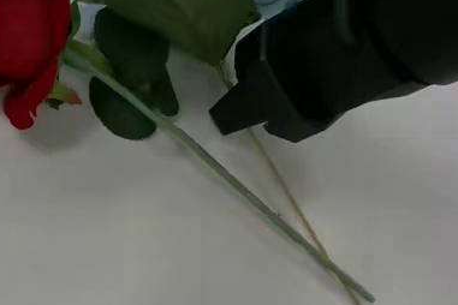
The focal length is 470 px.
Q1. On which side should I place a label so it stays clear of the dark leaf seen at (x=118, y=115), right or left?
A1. right

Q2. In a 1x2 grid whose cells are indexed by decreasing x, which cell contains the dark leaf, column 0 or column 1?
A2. column 1

